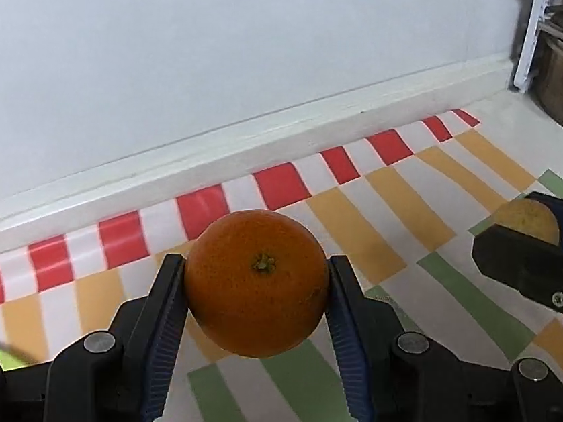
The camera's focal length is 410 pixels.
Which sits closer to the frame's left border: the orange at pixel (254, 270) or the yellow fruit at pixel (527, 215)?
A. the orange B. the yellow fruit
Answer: A.
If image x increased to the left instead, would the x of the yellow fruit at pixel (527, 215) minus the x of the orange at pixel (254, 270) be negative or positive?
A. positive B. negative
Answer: B.
